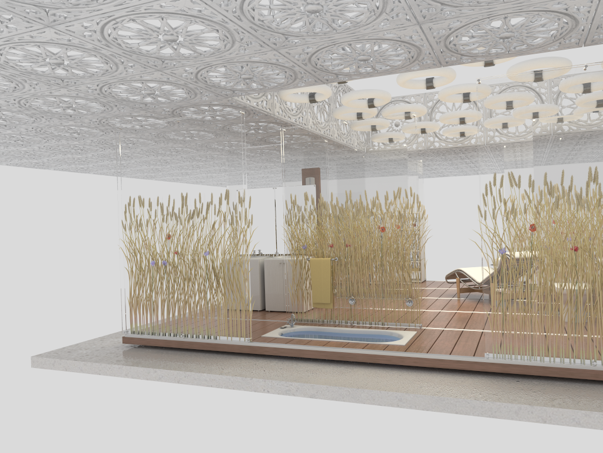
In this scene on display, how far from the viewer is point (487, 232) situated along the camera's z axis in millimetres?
4832

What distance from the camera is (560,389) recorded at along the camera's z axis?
4457 millimetres

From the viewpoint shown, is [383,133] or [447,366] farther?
[383,133]

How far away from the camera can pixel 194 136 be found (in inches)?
239

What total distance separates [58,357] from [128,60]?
3.65 m

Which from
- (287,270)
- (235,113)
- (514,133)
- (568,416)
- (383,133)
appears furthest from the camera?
(287,270)

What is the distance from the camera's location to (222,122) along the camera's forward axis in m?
5.93

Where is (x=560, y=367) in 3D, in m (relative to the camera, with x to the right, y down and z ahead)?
(2.29, 1.24, 4.63)

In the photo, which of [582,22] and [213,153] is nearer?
[582,22]

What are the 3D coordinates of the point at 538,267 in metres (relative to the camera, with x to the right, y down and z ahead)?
(2.12, 0.37, 4.67)

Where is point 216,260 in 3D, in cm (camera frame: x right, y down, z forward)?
(-98, 39, 599)

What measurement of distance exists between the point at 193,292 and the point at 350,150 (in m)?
2.62

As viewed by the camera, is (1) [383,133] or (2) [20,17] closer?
(2) [20,17]

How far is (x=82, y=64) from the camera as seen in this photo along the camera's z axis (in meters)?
4.66

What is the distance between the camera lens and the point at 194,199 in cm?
609

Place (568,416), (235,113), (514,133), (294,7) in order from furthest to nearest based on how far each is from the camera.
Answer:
(235,113) → (514,133) → (568,416) → (294,7)

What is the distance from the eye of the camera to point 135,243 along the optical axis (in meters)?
6.44

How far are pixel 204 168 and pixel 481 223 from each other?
3.10m

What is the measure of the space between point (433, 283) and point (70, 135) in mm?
7324

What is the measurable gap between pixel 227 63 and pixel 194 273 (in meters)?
2.50

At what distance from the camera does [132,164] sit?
644cm

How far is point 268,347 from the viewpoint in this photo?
5.76 m

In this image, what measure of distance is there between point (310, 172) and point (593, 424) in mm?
4215
